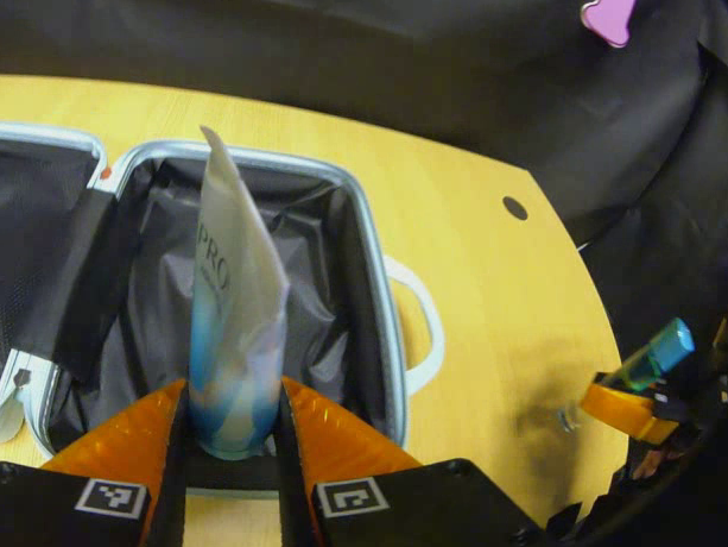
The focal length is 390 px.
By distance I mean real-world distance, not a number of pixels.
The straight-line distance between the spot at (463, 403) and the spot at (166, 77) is fifty-eight centimetres.
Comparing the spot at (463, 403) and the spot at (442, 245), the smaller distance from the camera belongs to the spot at (463, 403).
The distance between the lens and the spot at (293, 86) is forty-seven centimetres.
